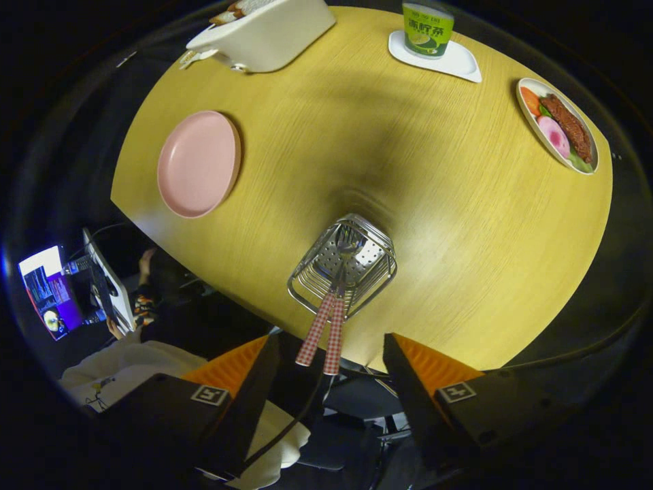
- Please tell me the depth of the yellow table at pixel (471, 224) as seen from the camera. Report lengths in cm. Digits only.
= 23.9
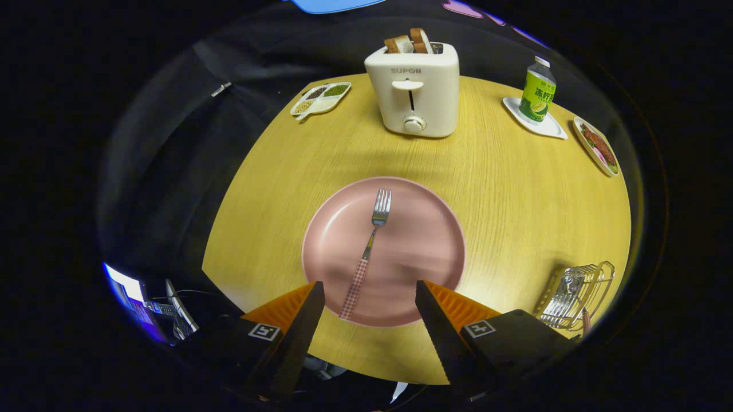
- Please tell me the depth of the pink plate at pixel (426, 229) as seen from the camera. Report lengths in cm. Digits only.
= 22.6
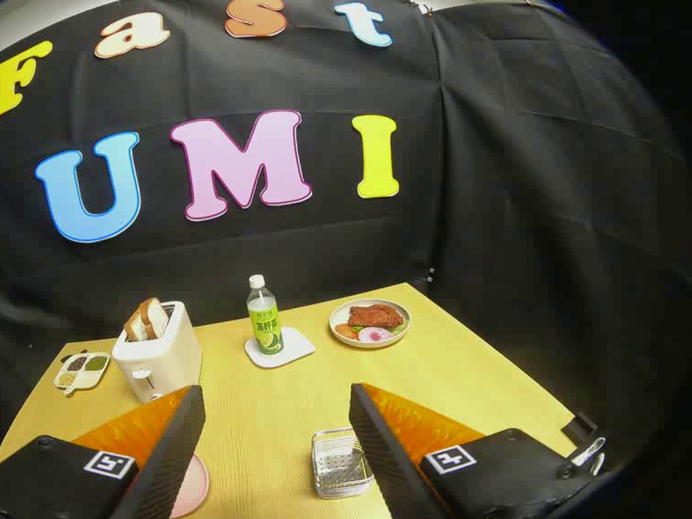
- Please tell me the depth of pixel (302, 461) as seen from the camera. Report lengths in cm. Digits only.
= 35.0
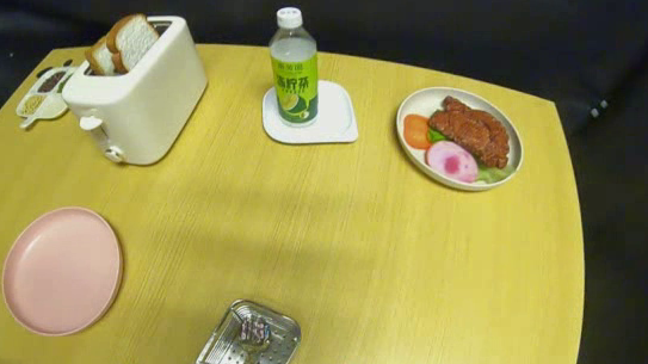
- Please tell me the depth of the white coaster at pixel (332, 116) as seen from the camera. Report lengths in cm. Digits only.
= 59.1
